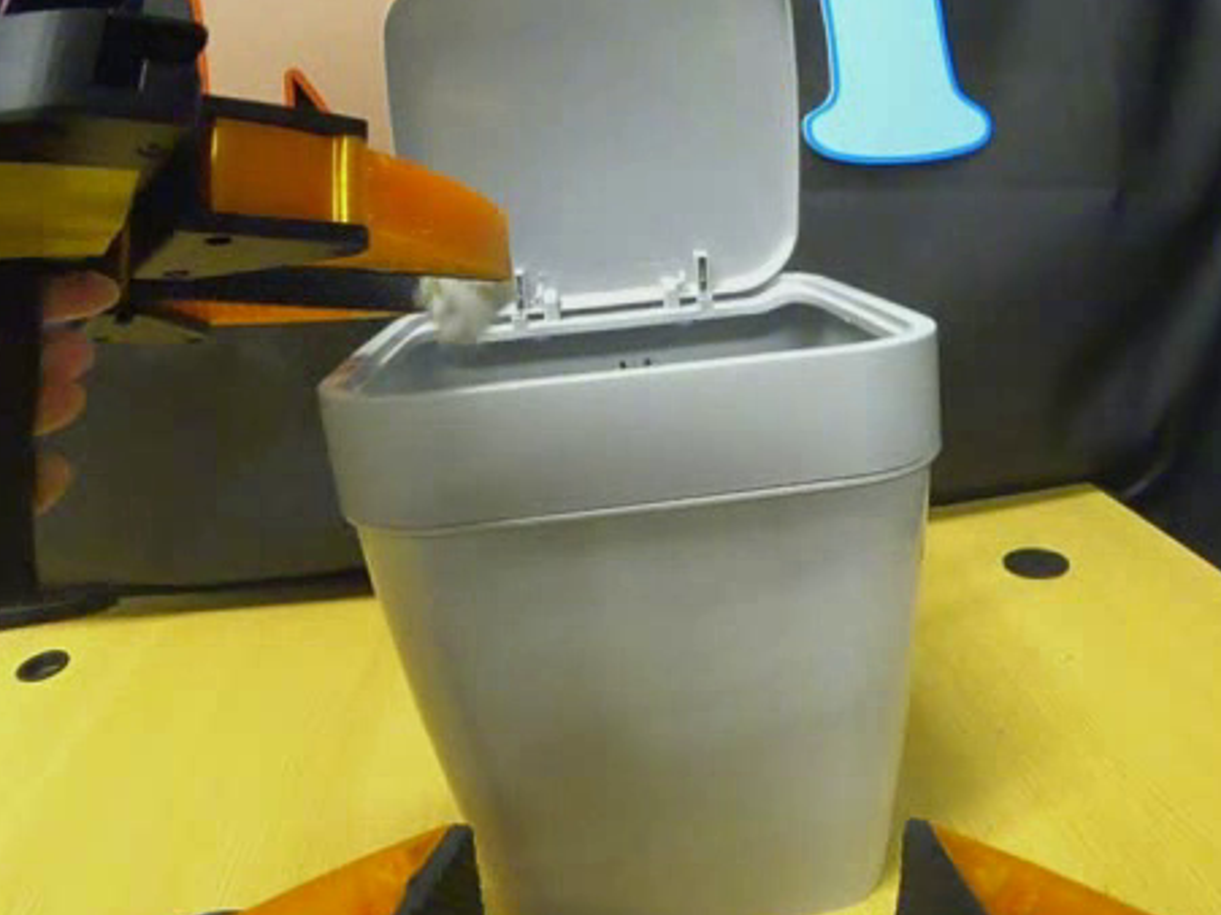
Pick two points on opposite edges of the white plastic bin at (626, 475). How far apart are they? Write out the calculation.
Real size ≈ 18.3 cm
Opposite edges: (334, 471), (936, 416)
Size in the image = √((936 − 334)² + (471 − 416)²) = 605 px
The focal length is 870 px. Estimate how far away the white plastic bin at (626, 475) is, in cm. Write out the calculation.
Distance = focal length × real size / size in the image = 870 × 18.3 / 605 = 26.3 cm
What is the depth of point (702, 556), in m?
0.26
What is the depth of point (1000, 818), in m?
0.41
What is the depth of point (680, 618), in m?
0.27
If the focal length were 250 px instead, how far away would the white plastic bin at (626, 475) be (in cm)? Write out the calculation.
Distance = focal length × real size / size in the image = 250 × 18.3 / 605 = 7.6 cm
